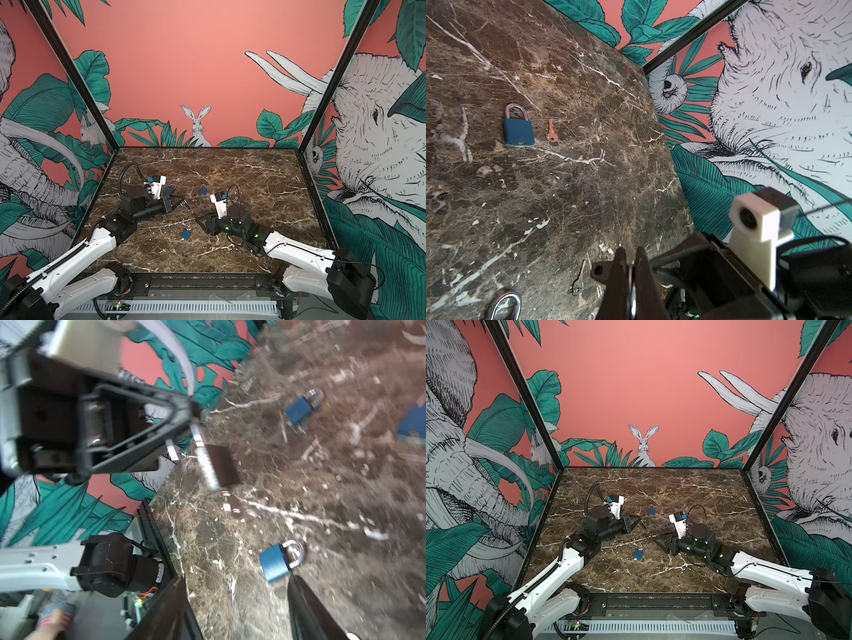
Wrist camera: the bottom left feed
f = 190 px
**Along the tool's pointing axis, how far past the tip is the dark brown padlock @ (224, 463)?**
About 53 mm.

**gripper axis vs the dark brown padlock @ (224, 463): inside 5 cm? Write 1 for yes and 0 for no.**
1

